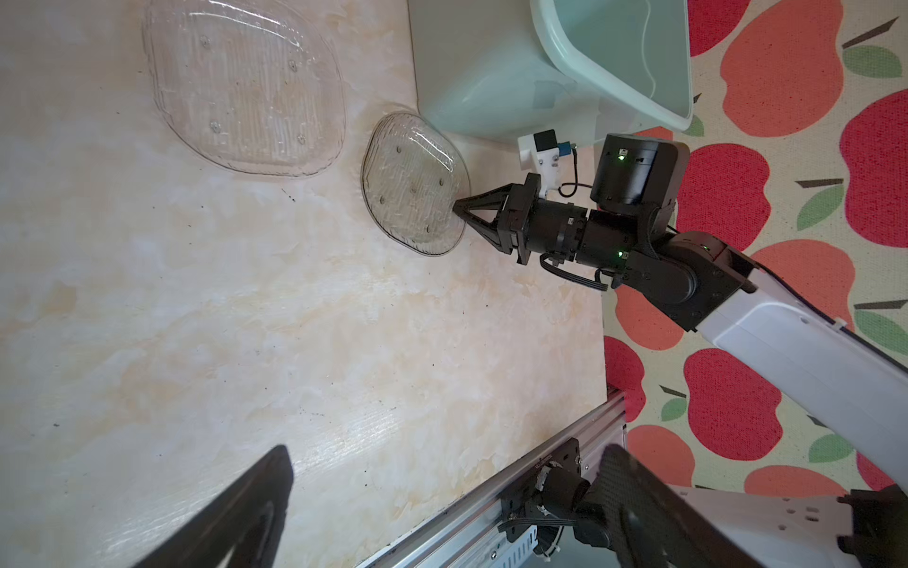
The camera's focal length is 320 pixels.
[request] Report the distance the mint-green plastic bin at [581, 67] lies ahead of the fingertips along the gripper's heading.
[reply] Roughly 23.2 centimetres ahead of the tips.
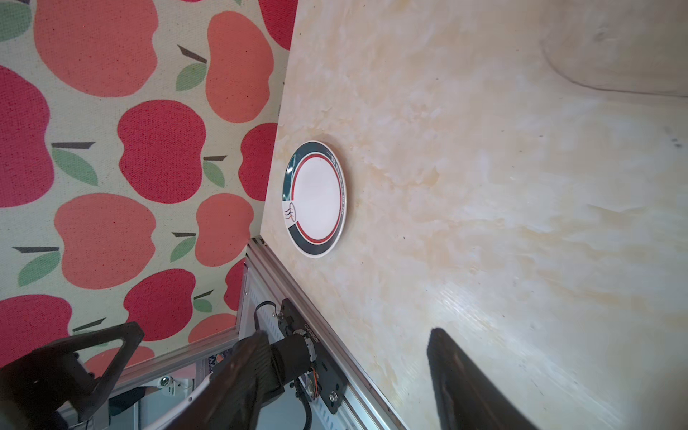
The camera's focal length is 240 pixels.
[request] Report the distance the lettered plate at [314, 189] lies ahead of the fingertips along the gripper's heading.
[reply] Roughly 32.9 centimetres ahead of the tips.
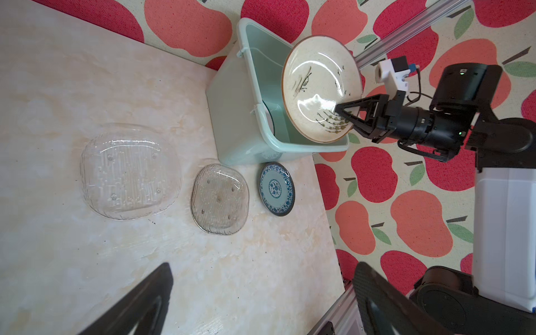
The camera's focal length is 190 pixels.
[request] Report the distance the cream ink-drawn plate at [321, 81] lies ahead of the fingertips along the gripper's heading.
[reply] Roughly 33.5 centimetres ahead of the tips.
